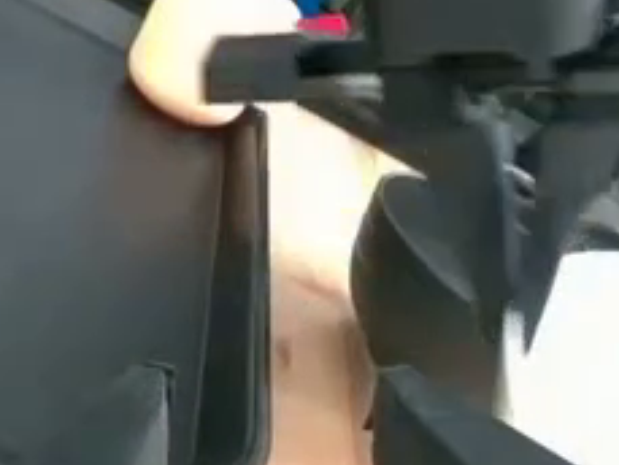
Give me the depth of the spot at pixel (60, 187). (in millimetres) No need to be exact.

Somewhere near 428 mm.

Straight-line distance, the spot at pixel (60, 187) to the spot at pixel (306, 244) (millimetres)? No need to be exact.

I get 167 mm.

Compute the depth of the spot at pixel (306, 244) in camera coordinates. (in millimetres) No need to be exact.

Maybe 538 mm.

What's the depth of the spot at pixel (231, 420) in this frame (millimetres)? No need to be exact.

Looks like 333 mm.

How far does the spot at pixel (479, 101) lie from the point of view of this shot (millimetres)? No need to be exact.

Its depth is about 250 mm.

